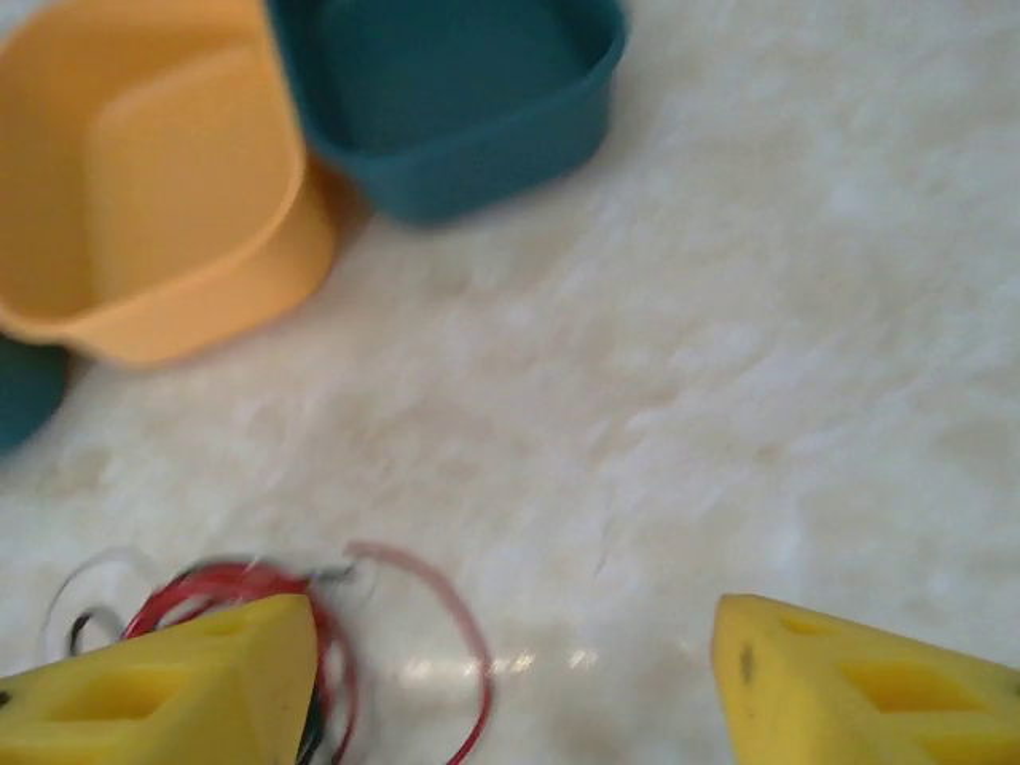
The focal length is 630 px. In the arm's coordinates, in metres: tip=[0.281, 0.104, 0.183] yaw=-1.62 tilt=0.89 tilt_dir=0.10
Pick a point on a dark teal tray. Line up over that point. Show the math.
Dark teal tray: pixel (451, 104)
Where the gripper would land: (593, 656)
Error right in the picture ≈ -0.062 m
Error up in the picture ≈ 0.298 m
Picture right, in the arm's axes = (cos(yaw), sin(yaw)) = (cos(-1.62), sin(-1.62)) = (-0.049, -0.999)
Picture up, in the arm's axes = (-sin(yaw), cos(yaw)) = (0.999, -0.049)
Move = error right × picture right + error up × picture up = -0.062 × (-0.049, -0.999) + 0.298 × (0.999, -0.049) = (0.301, 0.047) m
New position = tip + move = (0.281, 0.104) + (0.301, 0.047) = (0.582, 0.151) m
Length of the move = √(0.301² + 0.047²) = 0.305 m
Lined up to begin with (within 0.02 m)? 0.305 ≥ 0.02, so no
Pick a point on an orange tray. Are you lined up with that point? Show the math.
Orange tray: pixel (164, 211)
Where the gripper would land: (593, 656)
Error right in the picture ≈ -0.239 m
Error up in the picture ≈ 0.249 m
Picture right, in the arm's axes = (cos(yaw), sin(yaw)) = (cos(-1.62), sin(-1.62)) = (-0.049, -0.999)
Picture up, in the arm's axes = (-sin(yaw), cos(yaw)) = (0.999, -0.049)
Move = error right × picture right + error up × picture up = -0.239 × (-0.049, -0.999) + 0.249 × (0.999, -0.049) = (0.260, 0.227) m
New position = tip + move = (0.281, 0.104) + (0.260, 0.227) = (0.541, 0.331) m
Length of the move = √(0.260² + 0.227²) = 0.345 m
Lined up (within 0.02 m)? 0.345 ≥ 0.02, so no
